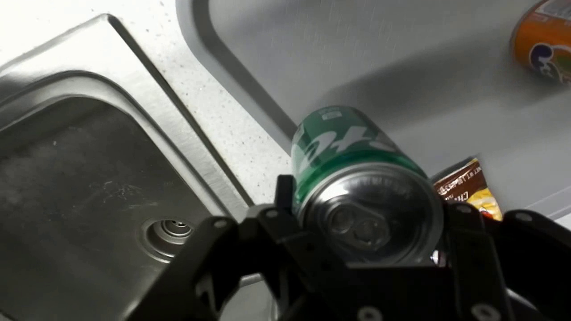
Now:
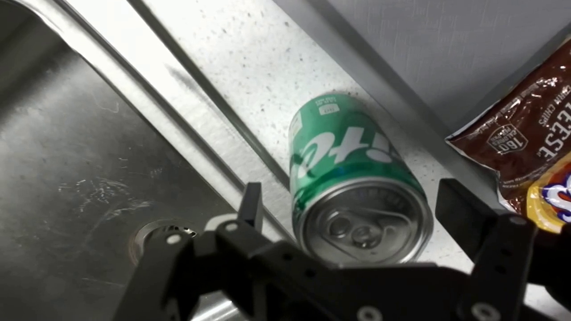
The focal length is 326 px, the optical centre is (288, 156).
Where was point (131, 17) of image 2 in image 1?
[187, 130]
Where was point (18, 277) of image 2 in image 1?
[45, 243]
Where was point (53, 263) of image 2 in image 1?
[74, 236]
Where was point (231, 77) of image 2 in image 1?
[241, 166]
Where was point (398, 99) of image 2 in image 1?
hidden
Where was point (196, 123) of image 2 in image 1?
[215, 188]
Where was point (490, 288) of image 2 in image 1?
on the gripper
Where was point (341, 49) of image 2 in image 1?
hidden
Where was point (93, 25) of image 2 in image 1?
[163, 130]
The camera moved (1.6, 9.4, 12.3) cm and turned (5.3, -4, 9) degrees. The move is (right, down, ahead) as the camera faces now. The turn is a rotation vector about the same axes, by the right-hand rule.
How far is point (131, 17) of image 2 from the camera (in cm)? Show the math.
In image 1: (187, 130)
Lens distortion: small
With the camera's turn undone = (187, 130) rotated by (-5.3, 4, -9) degrees = (211, 174)
Shift in y = 174 − 17 = 157 px
Pixels from centre = 174 − 156 = 18 px
Depth = (focal length × move down − pixels from centre × move ahead) / shift = (326 × 9.4 − 18 × 12.3) / 157 = (3064.4 − 221.4) / 157 = 2843 / 157 = 18.1 cm
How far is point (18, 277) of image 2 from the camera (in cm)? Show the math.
In image 1: (45, 243)
Lens distortion: small
With the camera's turn undone = (45, 243) rotated by (-5.3, 4, -9) degrees = (90, 306)
Shift in x = 90 − 18 = 72 px
Pixels from centre = 90 − 288 = -198 px
Depth = (focal length × move right − pixels from centre × move ahead) / shift = (326 × 1.6 − (-198) × 12.3) / 72 = (521.6 − (-2435.4)) / 72 = 2957 / 72 = 41.1 cm
